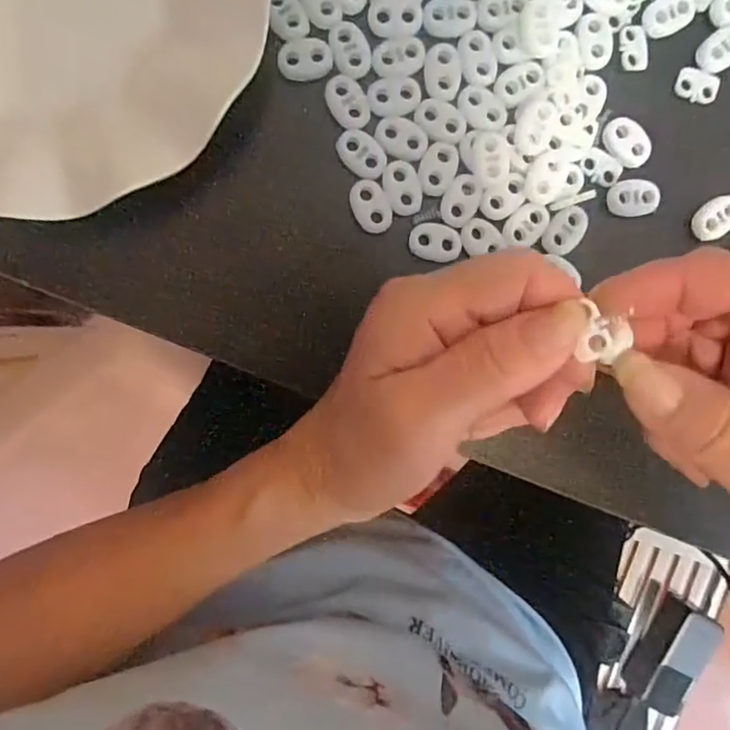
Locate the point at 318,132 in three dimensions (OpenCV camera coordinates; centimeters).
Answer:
(-1.9, -9.7, 23.3)

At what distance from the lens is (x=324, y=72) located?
0.759 ft

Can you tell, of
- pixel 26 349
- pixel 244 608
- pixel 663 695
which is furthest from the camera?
pixel 26 349

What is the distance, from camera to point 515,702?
295mm

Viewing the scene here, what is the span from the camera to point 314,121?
232 mm

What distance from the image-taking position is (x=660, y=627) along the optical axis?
0.702m

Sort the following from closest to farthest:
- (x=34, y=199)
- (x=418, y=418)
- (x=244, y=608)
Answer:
(x=418, y=418)
(x=34, y=199)
(x=244, y=608)

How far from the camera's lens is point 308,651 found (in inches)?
9.50

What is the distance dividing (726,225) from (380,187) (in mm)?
153

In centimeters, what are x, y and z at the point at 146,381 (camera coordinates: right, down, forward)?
(-38.6, 3.0, 98.9)

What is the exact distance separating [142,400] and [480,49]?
90.5 cm

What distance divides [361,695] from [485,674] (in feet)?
0.319

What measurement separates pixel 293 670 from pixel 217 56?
0.249m

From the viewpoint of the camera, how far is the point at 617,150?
0.243 metres

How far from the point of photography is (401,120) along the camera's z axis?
0.234m

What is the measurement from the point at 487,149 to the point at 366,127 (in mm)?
51

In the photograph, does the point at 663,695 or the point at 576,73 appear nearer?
the point at 576,73

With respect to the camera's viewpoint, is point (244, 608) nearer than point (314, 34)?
No

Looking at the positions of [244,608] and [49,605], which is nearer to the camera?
[49,605]

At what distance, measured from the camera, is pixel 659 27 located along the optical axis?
240mm

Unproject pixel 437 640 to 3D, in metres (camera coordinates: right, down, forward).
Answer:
(0.038, 0.146, 0.295)

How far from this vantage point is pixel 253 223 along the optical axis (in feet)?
0.769

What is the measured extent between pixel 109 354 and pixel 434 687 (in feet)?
2.690
